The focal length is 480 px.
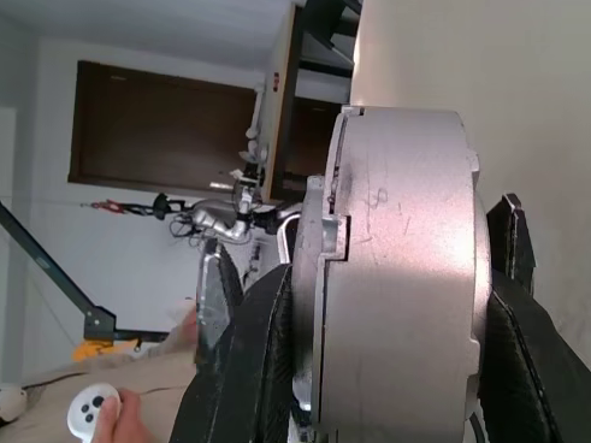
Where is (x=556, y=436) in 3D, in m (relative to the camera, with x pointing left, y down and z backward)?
(-0.035, 0.029, -0.062)

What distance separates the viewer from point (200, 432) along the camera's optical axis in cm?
6.5

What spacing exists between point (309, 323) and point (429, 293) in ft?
0.071

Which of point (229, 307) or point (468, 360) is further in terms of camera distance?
point (229, 307)

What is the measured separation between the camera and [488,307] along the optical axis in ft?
0.265

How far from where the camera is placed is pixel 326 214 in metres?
0.082

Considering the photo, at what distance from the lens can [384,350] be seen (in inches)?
3.01

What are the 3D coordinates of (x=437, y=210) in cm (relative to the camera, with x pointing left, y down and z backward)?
(-2.5, -0.2, -8.1)

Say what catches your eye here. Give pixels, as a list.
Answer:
- white controller (94, 408)

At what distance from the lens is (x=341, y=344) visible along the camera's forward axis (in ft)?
0.253

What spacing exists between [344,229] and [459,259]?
0.064ft

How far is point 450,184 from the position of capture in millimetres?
85

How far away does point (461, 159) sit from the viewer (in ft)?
0.291

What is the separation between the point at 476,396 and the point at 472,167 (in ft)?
0.133

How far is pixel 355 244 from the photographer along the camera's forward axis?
8.0cm

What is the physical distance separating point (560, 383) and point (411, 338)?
0.022 m
